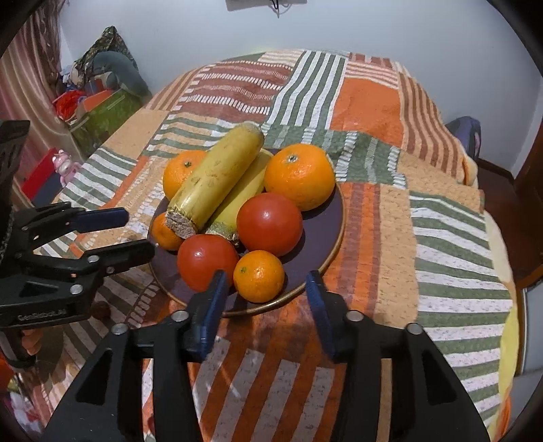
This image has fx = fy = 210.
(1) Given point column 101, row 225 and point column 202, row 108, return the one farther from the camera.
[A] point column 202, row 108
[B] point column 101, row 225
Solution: A
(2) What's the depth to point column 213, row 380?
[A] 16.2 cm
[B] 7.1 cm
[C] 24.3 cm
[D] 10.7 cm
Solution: D
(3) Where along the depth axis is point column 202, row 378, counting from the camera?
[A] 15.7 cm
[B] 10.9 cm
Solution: B
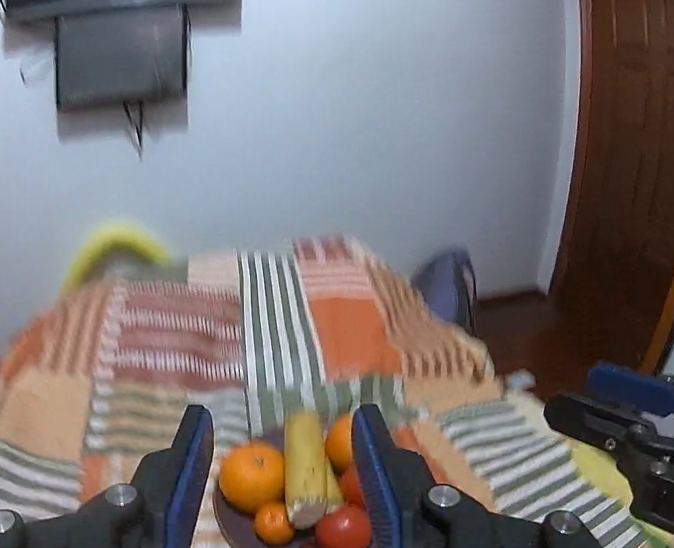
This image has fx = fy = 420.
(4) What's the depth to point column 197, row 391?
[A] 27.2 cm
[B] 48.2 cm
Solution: B
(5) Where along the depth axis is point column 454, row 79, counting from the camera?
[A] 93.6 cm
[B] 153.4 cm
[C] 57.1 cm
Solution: B
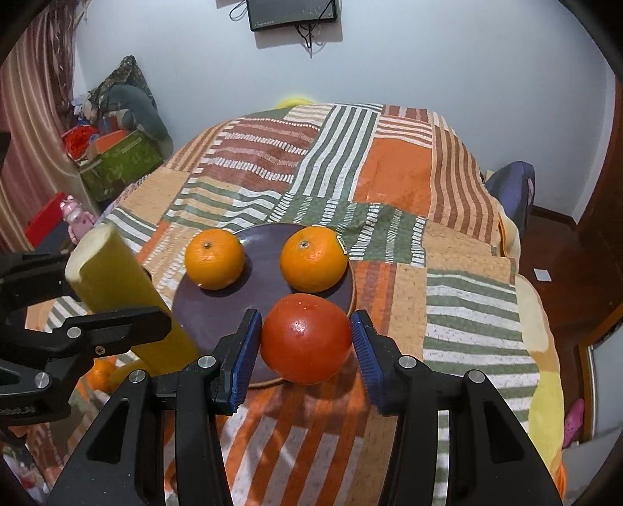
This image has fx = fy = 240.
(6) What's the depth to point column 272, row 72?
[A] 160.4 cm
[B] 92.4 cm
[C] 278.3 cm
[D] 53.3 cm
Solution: B
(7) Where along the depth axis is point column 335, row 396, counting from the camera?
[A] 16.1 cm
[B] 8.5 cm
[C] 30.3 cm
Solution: A
